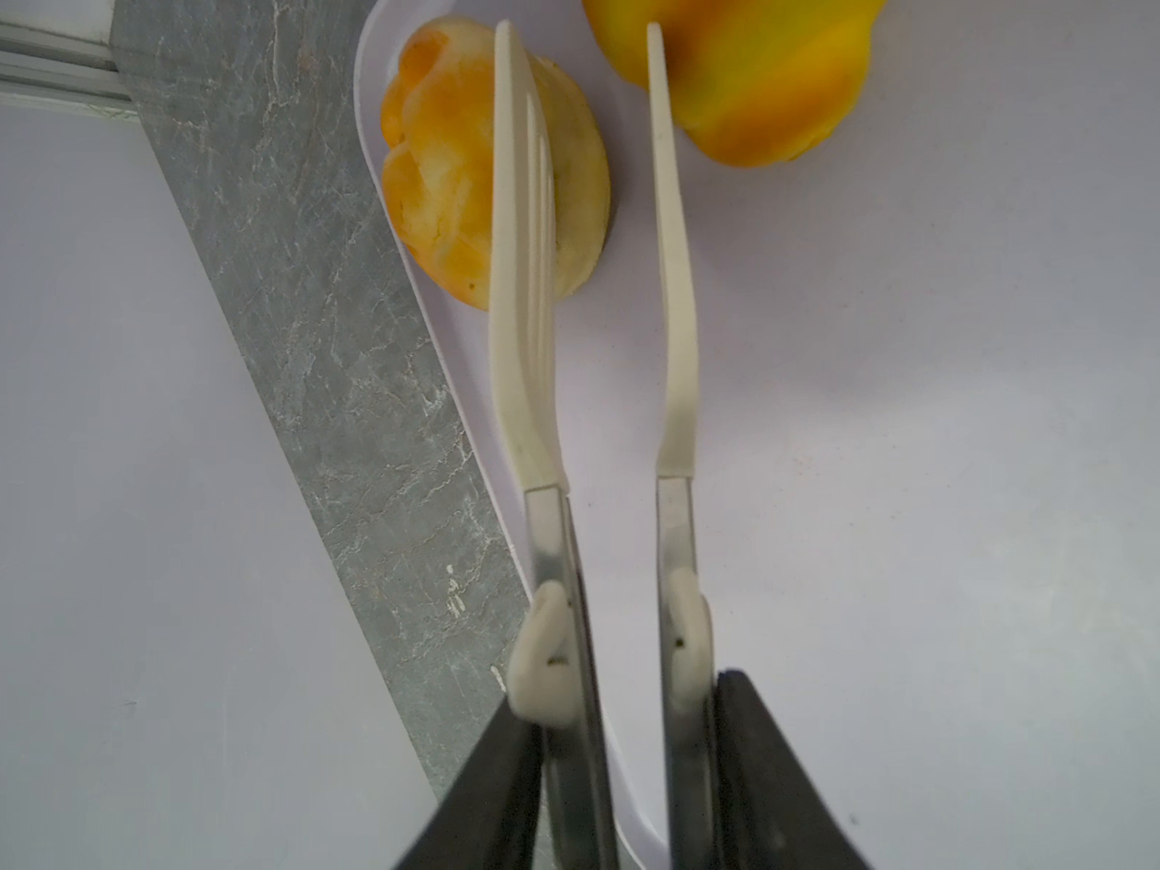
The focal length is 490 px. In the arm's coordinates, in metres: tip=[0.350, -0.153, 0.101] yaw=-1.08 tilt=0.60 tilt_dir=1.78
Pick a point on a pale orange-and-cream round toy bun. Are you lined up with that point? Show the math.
Pale orange-and-cream round toy bun: at (438, 101)
Going straight down, the gripper lands at: (615, 711)
Error right in the image ≈ -0.073 m
Error up in the image ≈ 0.113 m
Image right, in the arm's axes = (cos(yaw), sin(yaw)) = (cos(-1.08), sin(-1.08)) = (0.471, -0.882)
Image up, in the arm's axes = (-sin(yaw), cos(yaw)) = (0.882, 0.471)
Move = error right * image right + error up * image up = -0.073 * (0.471, -0.882) + 0.113 * (0.882, 0.471) = (0.065, 0.118) m
Target = tip + move = (0.350, -0.153) + (0.065, 0.118) = (0.415, -0.035) m
Distance to move = sqrt(0.065^2 + 0.118^2) = 0.135 m
Lined up (within 0.02 m)? 0.135 >= 0.02, so no
